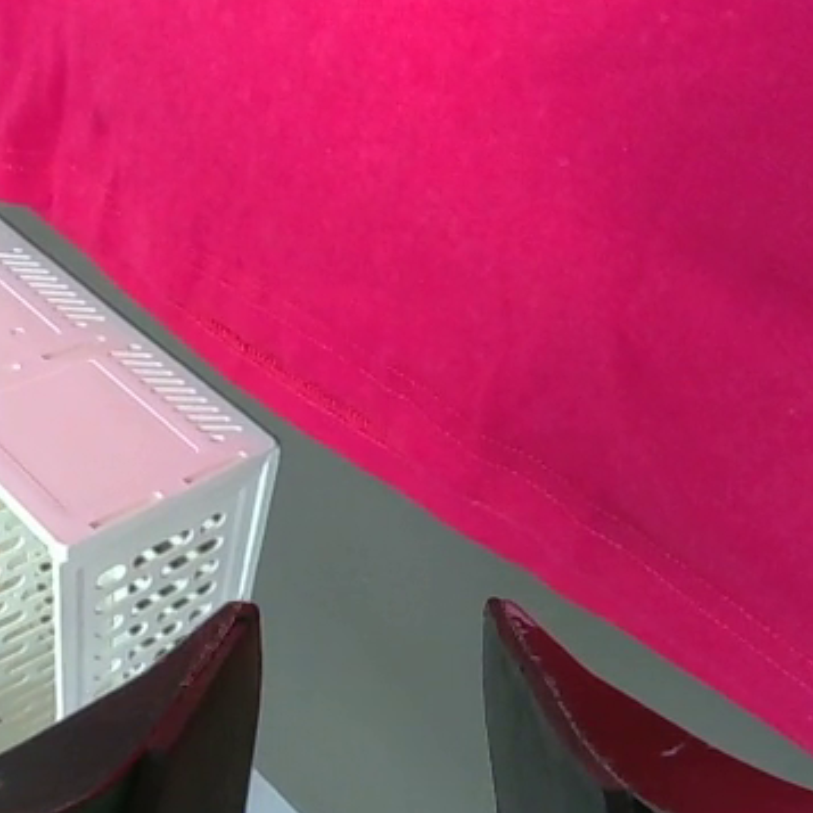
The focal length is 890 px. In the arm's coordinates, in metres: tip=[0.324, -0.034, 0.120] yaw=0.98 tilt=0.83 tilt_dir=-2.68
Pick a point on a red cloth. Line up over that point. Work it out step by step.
Red cloth: pixel (672, 267)
Going straight down, the gripper lands at: (659, 445)
Offset right in the image ≈ -0.003 m
Offset up in the image ≈ 0.042 m
Image right, in the arm's axes = (cos(yaw), sin(yaw)) = (cos(0.98), sin(0.98)) = (0.557, 0.830)
Image up, in the arm's axes = (-sin(yaw), cos(yaw)) = (-0.830, 0.557)
Move = offset right * image right + offset up * image up = -0.003 * (0.557, 0.830) + 0.042 * (-0.830, 0.557) = (-0.037, 0.021) m
Target = tip + move = (0.324, -0.034) + (-0.037, 0.021) = (0.287, -0.013) m
Distance to move = sqrt((-0.037)^2 + 0.021^2) = 0.043 m
Lined up before moving (within 0.02 m)? 0.043 >= 0.02, so no
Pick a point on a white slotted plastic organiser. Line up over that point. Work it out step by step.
White slotted plastic organiser: pixel (48, 502)
Going straight down, the gripper lands at: (659, 445)
Offset right in the image ≈ -0.151 m
Offset up in the image ≈ -0.037 m
Image right, in the arm's axes = (cos(yaw), sin(yaw)) = (cos(0.98), sin(0.98)) = (0.557, 0.830)
Image up, in the arm's axes = (-sin(yaw), cos(yaw)) = (-0.830, 0.557)
Move = offset right * image right + offset up * image up = -0.151 * (0.557, 0.830) + (-0.037) * (-0.830, 0.557) = (-0.053, -0.146) m
Target = tip + move = (0.324, -0.034) + (-0.053, -0.146) = (0.271, -0.180) m
Distance to move = sqrt((-0.053)^2 + (-0.146)^2) = 0.155 m
Lined up before moving (within 0.02 m)? 0.155 >= 0.02, so no
